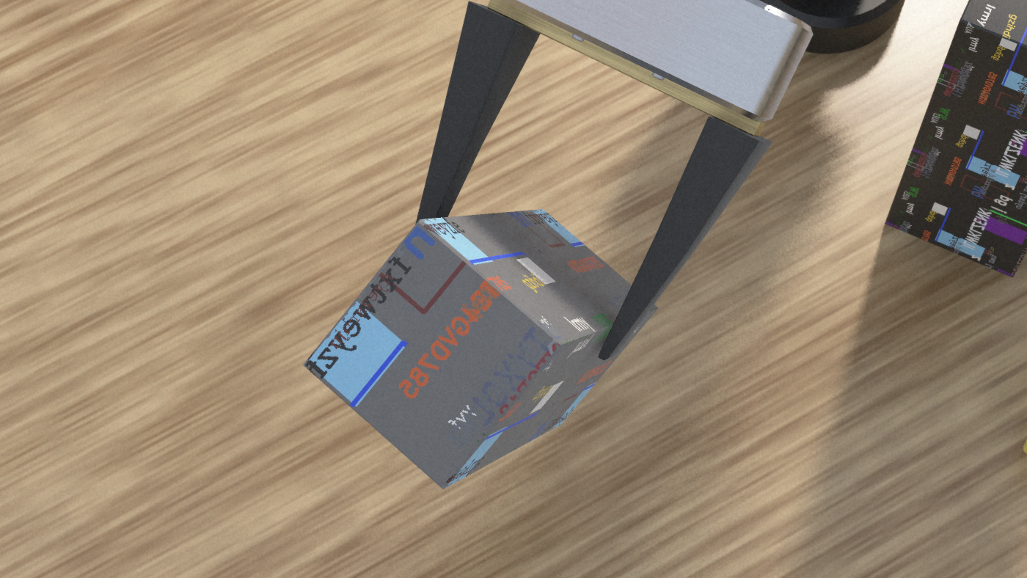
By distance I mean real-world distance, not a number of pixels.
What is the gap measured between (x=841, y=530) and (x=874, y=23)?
0.270 m

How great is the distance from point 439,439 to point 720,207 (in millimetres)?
154

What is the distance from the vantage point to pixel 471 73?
841 mm

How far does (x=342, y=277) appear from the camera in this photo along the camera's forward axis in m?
1.118

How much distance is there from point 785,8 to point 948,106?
0.163 metres

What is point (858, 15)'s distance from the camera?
44.75 inches

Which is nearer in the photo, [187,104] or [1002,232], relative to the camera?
[1002,232]

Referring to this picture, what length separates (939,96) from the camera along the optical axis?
3.268ft

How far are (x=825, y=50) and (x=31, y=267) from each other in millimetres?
430

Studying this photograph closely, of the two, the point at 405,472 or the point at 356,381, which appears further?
the point at 405,472

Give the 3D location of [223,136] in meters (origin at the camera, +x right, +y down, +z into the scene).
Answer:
(-0.152, -0.080, 1.149)

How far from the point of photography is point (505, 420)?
77.2cm

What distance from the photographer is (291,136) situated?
1149 mm

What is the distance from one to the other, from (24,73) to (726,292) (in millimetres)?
389

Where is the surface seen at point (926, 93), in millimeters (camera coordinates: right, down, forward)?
(219, -103, 1158)

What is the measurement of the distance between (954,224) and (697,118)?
0.487 feet

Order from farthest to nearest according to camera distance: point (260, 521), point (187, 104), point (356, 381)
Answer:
point (187, 104)
point (260, 521)
point (356, 381)

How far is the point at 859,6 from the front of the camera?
1.138 metres

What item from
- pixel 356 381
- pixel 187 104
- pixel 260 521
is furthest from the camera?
pixel 187 104

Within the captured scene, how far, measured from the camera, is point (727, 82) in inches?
31.76

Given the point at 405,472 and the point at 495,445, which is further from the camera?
the point at 405,472

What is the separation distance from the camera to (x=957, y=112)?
100.1 cm

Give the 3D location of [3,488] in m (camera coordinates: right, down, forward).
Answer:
(-0.250, 0.098, 1.074)
